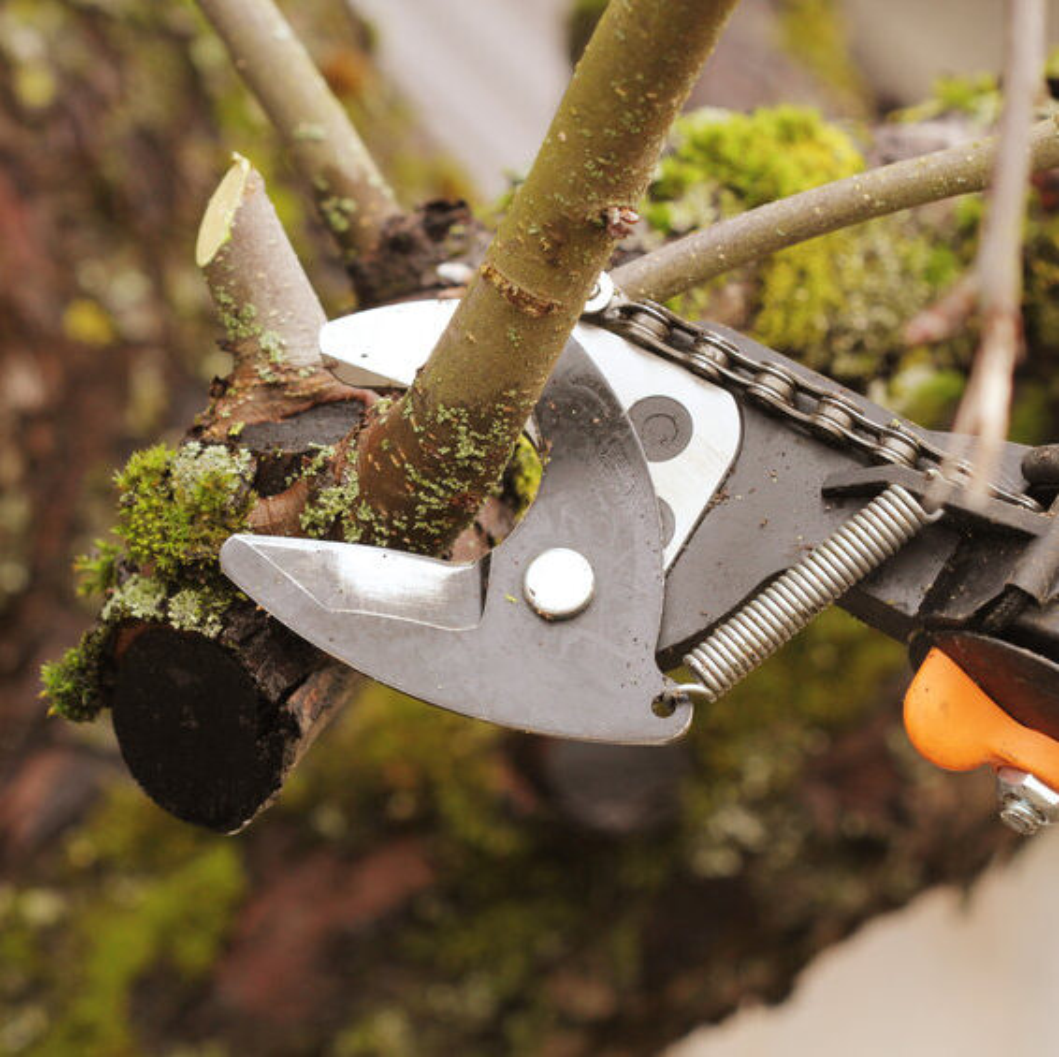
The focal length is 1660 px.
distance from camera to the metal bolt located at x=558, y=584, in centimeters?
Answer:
I'd say 30.7 cm.
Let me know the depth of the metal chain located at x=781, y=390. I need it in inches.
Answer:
The depth is 12.8 in.
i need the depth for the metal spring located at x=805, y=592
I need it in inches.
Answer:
12.0 in or so.
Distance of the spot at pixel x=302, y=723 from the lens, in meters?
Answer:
It's 0.328 m away.
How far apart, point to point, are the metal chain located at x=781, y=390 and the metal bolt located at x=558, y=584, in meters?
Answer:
Just about 0.061 m.
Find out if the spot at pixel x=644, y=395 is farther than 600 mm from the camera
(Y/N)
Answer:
N
